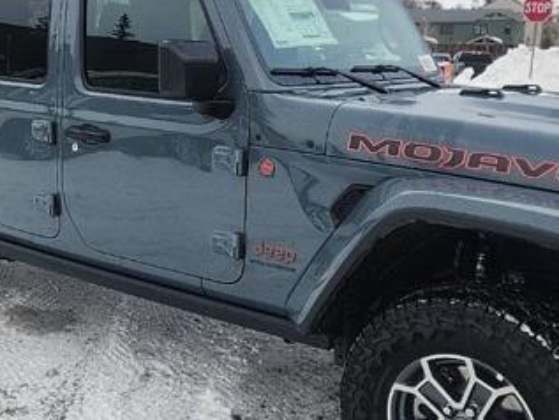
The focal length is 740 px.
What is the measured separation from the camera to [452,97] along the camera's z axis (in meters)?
3.00

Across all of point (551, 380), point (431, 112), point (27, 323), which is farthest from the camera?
point (27, 323)

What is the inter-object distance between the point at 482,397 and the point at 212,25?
1.69 meters

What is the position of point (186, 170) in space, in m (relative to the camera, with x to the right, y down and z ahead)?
(-0.38, -0.16, 3.00)

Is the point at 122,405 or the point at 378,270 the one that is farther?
the point at 122,405

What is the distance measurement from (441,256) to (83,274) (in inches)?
67.2

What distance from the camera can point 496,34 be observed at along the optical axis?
183 feet

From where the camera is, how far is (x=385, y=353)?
2445 millimetres

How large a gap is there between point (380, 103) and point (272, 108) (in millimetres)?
399

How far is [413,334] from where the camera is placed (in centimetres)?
238

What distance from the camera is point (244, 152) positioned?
2825mm

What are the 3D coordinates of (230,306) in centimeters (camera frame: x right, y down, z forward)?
(-20, 40, 302)

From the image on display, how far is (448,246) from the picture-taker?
276cm

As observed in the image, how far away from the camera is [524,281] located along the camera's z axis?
8.50 feet

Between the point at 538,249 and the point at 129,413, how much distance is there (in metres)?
1.87

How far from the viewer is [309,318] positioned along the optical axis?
266 cm

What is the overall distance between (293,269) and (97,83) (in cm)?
124

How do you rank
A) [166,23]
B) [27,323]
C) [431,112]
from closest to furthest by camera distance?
[431,112] → [166,23] → [27,323]

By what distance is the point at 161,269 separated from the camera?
126 inches

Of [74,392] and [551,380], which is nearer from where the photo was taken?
[551,380]

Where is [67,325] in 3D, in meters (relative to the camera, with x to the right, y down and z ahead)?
(-1.20, 0.66, 4.16)

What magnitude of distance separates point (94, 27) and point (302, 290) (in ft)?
4.94

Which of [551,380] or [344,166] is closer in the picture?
[551,380]
